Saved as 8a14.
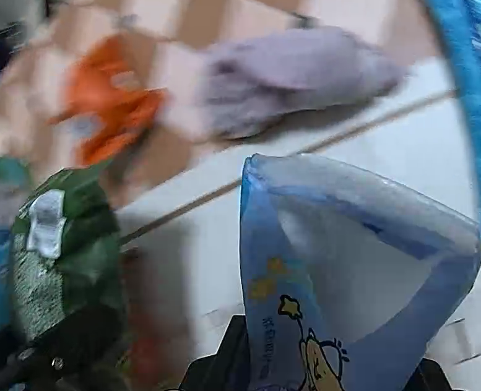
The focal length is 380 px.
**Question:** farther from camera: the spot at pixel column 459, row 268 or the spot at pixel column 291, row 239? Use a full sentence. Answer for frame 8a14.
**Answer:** Of the two, the spot at pixel column 459, row 268 and the spot at pixel column 291, row 239, the farther is the spot at pixel column 291, row 239.

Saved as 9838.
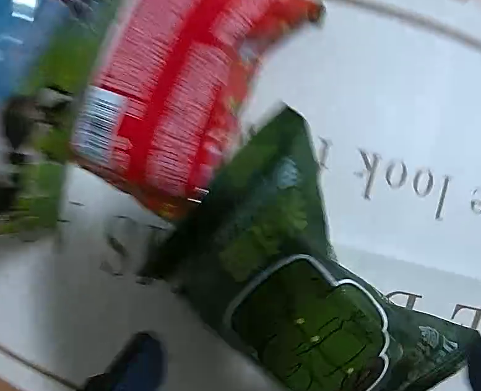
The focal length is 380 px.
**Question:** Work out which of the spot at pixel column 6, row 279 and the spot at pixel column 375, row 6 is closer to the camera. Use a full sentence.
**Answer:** Of the spot at pixel column 6, row 279 and the spot at pixel column 375, row 6, the shallower in depth is the spot at pixel column 375, row 6.

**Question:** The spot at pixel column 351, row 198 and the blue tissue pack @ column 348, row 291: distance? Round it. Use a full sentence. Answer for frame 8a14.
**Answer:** In the real scene, the spot at pixel column 351, row 198 and the blue tissue pack @ column 348, row 291 are separated by 2 cm, point to point.

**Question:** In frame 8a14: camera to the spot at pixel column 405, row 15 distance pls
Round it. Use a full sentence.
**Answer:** From where the picture was taken, the spot at pixel column 405, row 15 is about 20 cm away.

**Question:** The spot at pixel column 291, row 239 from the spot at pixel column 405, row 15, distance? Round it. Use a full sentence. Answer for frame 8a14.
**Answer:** The real-world distance between the spot at pixel column 291, row 239 and the spot at pixel column 405, row 15 is approximately 19 cm.

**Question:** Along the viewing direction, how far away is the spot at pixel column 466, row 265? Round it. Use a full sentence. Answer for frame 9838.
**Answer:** The depth of the spot at pixel column 466, row 265 is 15 cm.

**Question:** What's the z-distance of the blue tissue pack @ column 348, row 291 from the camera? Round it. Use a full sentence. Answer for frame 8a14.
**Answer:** From where the picture was taken, the blue tissue pack @ column 348, row 291 is about 8 cm away.

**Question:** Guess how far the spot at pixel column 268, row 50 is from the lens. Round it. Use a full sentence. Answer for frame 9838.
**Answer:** The distance from the camera to the spot at pixel column 268, row 50 is 16 cm.

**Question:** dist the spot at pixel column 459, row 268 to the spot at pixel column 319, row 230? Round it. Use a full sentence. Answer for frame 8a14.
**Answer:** Taking depth into account, the spot at pixel column 459, row 268 and the spot at pixel column 319, row 230 are 3 cm apart.

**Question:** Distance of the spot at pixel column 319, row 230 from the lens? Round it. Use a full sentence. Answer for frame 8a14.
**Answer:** The spot at pixel column 319, row 230 sits 8 cm from the camera.

